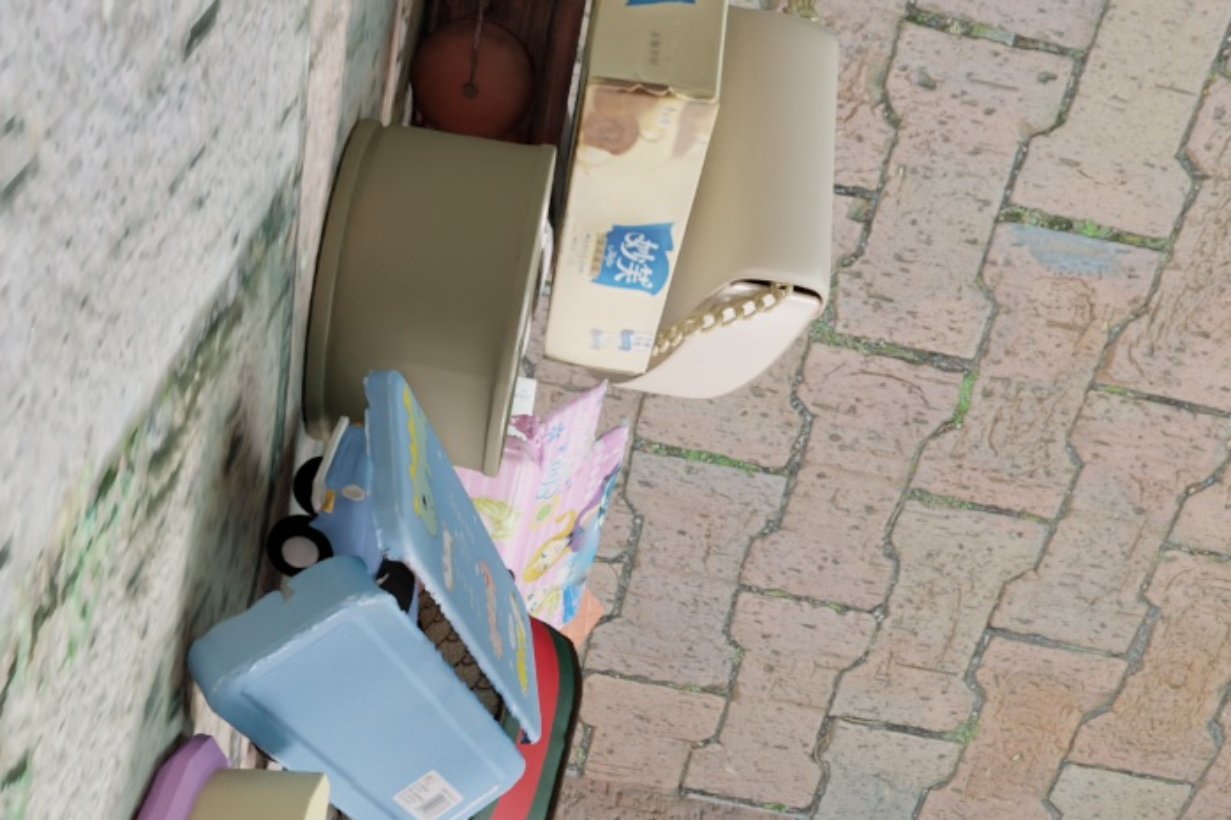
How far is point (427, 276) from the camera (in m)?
0.584
